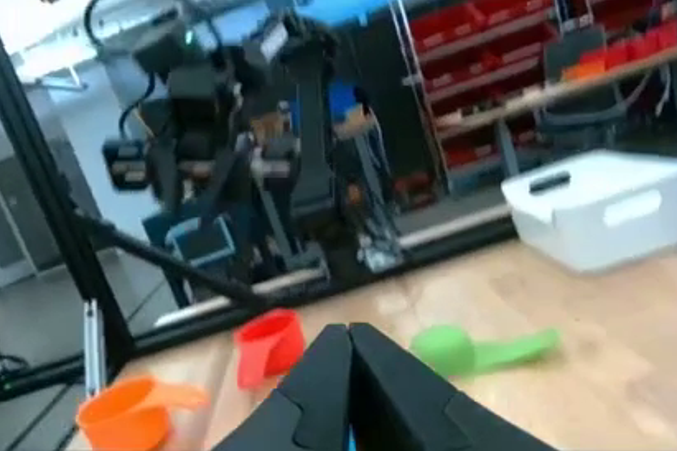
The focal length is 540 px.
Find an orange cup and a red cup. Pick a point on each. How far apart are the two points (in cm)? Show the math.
Orange cup: pixel (122, 417), depth ≈ 49.5 cm
Red cup: pixel (269, 339), depth ≈ 55.8 cm
Difference in the image plane ≈ 14.7 cm
Depth difference = 55.8 - 49.5 = 6.3 cm
Straight-line distance = √(difference in the image plane² + depth difference²) = √(14.7² + 6.3²) = 16.0 cm
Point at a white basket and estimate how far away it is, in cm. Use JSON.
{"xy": [606, 218], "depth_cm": 53.5}
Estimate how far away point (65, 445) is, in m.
0.59
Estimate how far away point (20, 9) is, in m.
4.04
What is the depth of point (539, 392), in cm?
40.0
